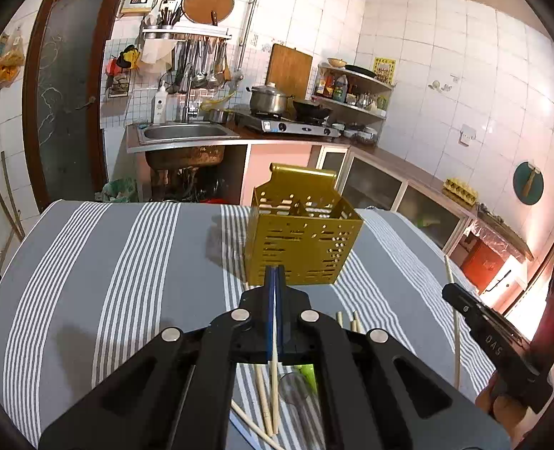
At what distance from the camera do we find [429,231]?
1.279 metres

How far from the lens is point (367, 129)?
1.864 meters

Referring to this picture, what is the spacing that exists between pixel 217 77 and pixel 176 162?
706mm

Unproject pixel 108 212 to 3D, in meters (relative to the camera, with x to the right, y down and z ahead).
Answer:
(-0.359, -0.024, 0.370)

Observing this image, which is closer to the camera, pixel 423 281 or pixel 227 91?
pixel 423 281

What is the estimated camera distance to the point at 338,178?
5.766ft

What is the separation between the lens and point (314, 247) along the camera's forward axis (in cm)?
30.6

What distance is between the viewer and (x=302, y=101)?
143.3 cm

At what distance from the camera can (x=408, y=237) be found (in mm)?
529

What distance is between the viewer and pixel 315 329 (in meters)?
0.069

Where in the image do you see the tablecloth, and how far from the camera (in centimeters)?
[138,262], 30.0 centimeters

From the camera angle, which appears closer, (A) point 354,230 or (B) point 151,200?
(A) point 354,230

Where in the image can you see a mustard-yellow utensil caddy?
(303, 248)

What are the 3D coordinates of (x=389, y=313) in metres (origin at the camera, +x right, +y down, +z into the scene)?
(0.190, 0.151, 0.317)

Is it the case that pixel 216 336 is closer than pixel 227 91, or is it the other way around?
pixel 216 336

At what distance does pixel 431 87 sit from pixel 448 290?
2094 mm

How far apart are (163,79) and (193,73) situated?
0.645ft

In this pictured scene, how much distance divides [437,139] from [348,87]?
3.124 ft

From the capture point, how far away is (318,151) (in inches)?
57.52
